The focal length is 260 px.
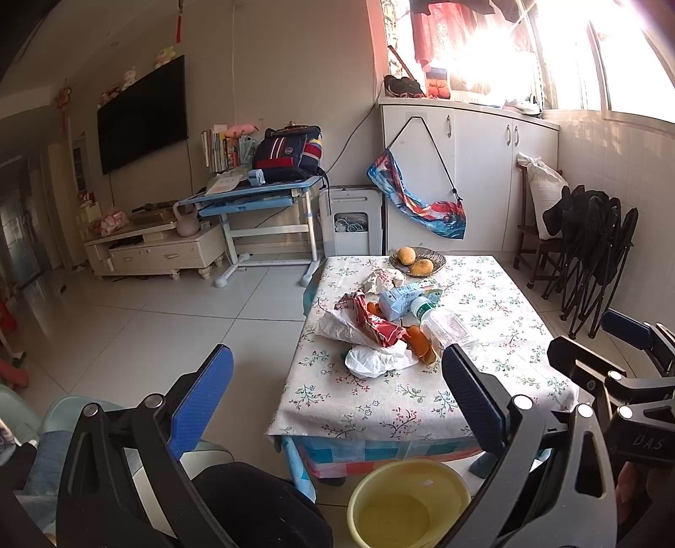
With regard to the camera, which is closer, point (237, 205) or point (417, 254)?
point (417, 254)

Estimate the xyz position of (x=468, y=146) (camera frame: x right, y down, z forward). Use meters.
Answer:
(0.746, -0.722, 1.210)

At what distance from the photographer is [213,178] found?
55.08 inches

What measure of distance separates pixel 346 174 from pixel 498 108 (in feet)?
3.53

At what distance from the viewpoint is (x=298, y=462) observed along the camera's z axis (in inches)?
13.27

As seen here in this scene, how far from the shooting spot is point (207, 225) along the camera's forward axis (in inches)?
63.99

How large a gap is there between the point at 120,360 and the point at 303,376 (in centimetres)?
126.0

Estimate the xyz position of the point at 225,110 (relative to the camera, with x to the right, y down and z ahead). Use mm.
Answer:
(-752, -1117, 1404)

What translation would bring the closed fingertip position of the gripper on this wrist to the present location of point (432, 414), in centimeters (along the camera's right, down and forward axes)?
(13.1, 15.7, 17.2)

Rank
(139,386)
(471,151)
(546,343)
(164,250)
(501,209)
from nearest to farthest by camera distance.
(546,343) < (139,386) < (471,151) < (501,209) < (164,250)

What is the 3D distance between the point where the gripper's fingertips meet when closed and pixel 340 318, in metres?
0.31

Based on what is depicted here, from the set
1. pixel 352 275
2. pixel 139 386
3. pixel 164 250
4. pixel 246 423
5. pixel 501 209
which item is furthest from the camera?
pixel 164 250

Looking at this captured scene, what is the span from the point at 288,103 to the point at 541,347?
68.34 inches

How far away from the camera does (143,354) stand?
1.01 metres

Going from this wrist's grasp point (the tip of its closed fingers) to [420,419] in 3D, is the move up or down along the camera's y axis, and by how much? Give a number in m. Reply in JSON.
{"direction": "down", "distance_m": 0.162}

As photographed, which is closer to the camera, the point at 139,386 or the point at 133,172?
the point at 139,386

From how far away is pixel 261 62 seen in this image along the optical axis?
122.5 cm

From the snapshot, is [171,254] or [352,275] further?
[171,254]

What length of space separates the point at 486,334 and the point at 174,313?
152.8cm

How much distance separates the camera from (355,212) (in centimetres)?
148.3

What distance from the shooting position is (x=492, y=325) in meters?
0.44

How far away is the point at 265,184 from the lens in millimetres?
1211

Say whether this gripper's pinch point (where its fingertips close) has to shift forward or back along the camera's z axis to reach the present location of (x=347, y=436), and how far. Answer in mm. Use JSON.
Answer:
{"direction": "forward", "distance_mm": 192}

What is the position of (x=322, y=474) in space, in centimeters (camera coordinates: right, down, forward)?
(-2.9, 41.4, 42.0)

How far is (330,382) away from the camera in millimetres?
375

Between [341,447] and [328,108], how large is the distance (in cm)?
167.1

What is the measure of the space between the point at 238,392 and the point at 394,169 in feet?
4.22
